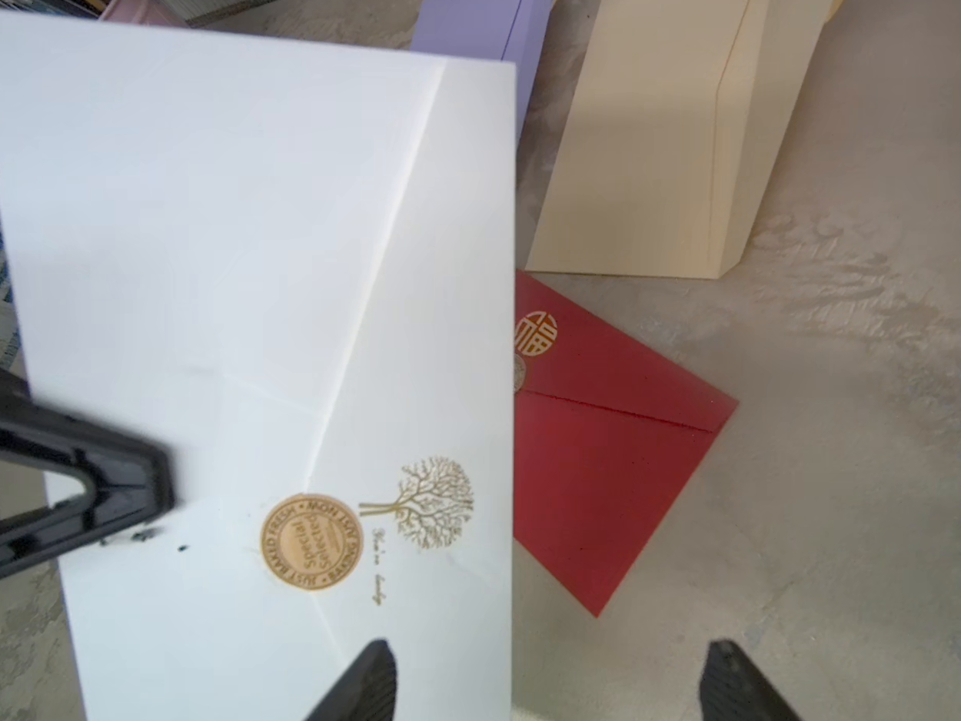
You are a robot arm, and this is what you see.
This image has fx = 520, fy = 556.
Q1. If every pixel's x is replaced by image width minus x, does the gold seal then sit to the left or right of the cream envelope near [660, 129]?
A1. right

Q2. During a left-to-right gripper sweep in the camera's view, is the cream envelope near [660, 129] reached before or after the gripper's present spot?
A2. after

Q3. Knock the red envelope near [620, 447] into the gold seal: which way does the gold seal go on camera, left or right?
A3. left

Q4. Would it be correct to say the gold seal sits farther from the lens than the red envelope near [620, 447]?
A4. no

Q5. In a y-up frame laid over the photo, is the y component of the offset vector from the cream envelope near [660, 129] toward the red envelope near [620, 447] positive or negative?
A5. negative

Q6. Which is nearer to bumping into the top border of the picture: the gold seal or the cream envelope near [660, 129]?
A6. the cream envelope

